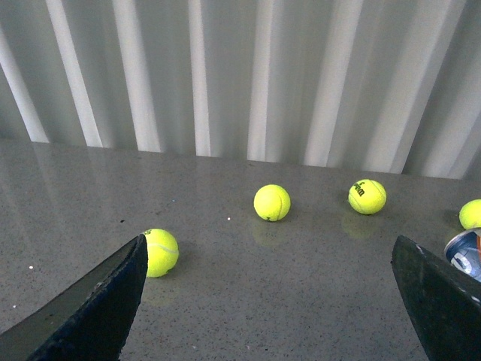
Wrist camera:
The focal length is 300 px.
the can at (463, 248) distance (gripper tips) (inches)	15.6
